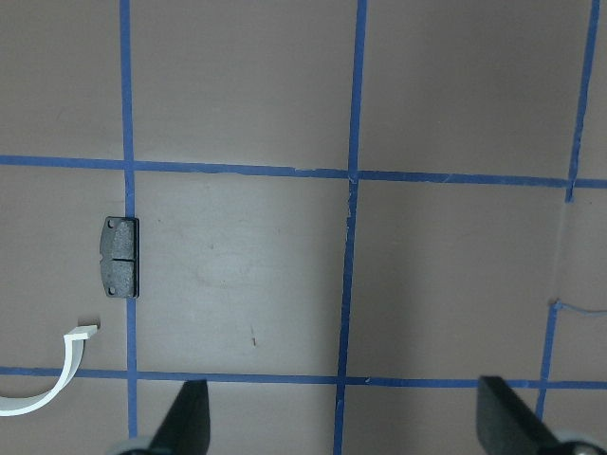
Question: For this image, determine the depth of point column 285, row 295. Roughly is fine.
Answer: About 0.49 metres

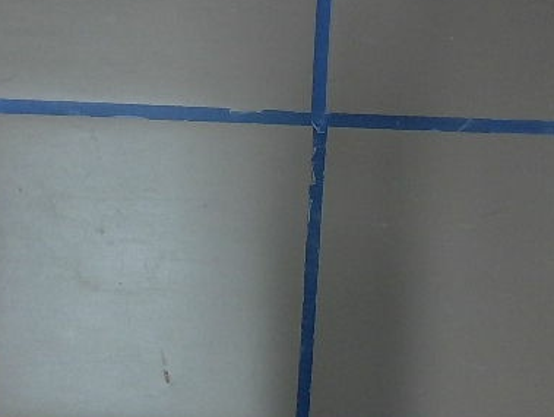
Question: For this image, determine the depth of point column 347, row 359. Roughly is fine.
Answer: About 0.51 metres

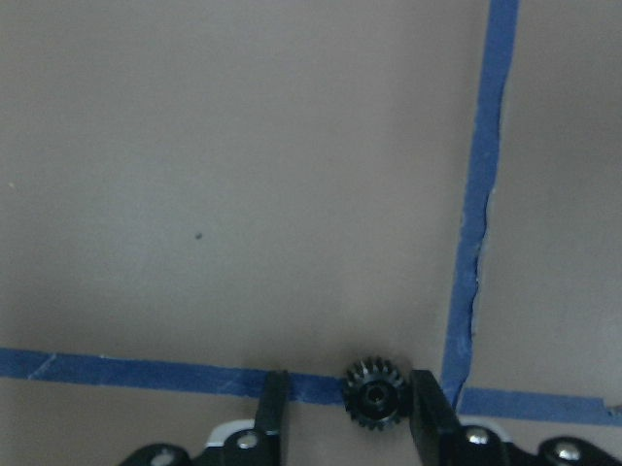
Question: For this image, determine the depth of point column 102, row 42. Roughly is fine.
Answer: About 0.15 metres

